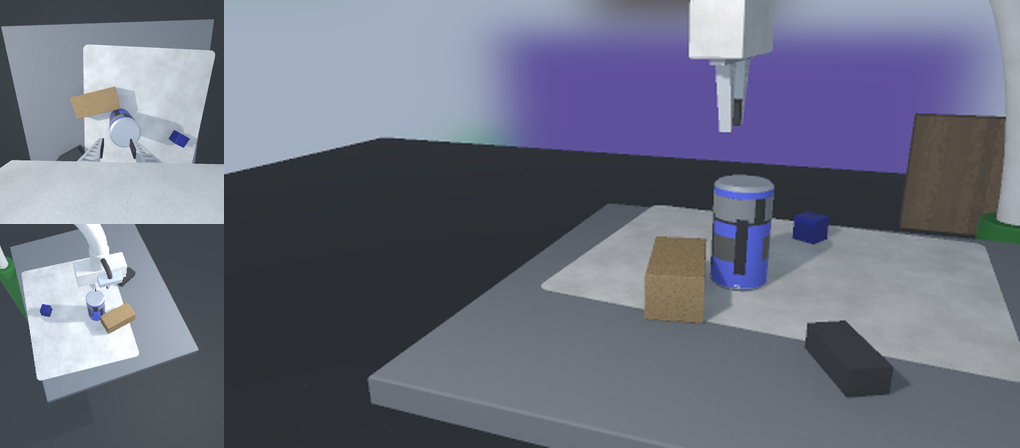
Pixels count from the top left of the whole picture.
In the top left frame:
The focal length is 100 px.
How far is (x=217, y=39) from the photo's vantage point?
3.388 feet

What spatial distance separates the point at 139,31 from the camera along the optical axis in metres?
0.283

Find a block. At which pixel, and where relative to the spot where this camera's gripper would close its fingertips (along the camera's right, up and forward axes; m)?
(72, 154), offset (-0.132, -0.092, 0.177)

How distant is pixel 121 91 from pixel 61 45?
209mm

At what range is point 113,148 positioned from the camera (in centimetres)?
35.1

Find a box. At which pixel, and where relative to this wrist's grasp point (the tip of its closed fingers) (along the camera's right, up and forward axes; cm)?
(95, 102), offset (-5.0, 6.7, 12.2)

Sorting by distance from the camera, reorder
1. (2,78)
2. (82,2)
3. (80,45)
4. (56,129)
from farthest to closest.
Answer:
(2,78), (82,2), (56,129), (80,45)

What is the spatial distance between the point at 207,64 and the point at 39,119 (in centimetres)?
53.6

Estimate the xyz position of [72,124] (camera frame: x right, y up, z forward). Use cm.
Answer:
(-12.7, -3.9, 33.2)

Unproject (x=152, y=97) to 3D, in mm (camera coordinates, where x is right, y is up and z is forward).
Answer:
(126, 44, 320)

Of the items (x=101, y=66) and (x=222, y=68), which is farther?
(x=222, y=68)

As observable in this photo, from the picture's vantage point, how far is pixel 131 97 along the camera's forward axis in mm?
318

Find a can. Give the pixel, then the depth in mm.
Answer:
(123, 128), 208 mm

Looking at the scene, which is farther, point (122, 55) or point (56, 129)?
point (56, 129)

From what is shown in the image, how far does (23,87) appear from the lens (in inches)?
12.07

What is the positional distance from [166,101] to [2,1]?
1.637 metres

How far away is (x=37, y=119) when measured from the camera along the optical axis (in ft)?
1.072

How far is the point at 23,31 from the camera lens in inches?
10.96

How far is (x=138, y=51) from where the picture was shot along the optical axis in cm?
29.3

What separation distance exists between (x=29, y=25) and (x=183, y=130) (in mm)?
546
